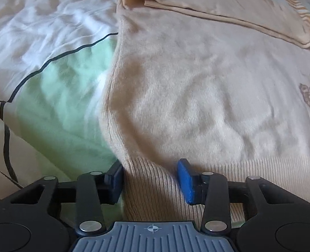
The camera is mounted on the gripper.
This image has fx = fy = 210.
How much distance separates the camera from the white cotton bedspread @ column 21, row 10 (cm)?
21.4 centimetres.

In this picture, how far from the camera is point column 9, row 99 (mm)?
150 millimetres.

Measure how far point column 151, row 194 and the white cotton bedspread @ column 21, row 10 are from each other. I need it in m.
0.281 metres.

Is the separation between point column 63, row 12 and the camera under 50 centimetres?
Yes.

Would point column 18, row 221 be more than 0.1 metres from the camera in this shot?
No.

